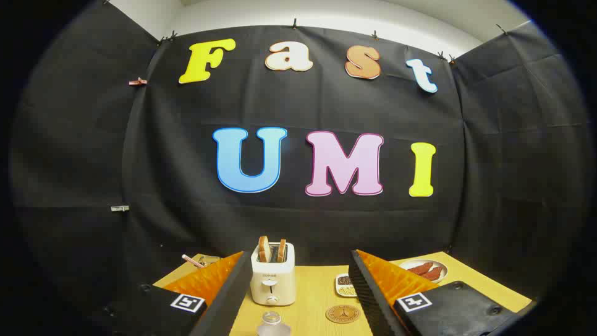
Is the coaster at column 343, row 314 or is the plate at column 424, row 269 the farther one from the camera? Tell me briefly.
The plate is further.
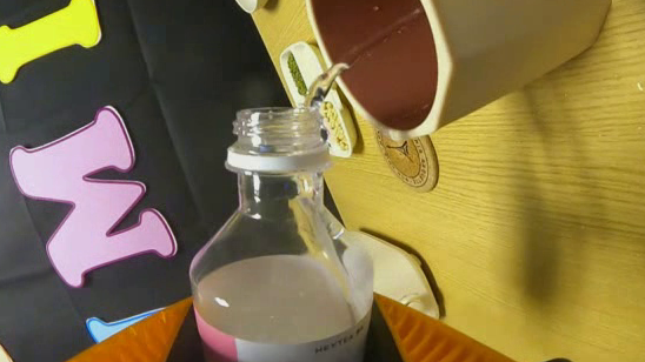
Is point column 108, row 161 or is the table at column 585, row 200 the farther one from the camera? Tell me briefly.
Point column 108, row 161 is further.
